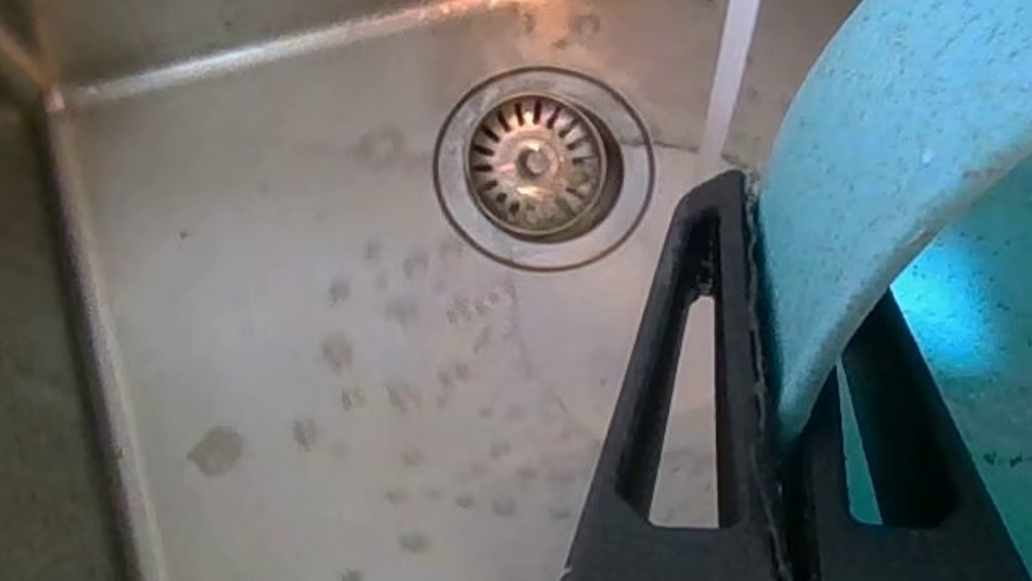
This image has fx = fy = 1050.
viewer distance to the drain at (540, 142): 564 mm
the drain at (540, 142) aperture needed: 115 mm
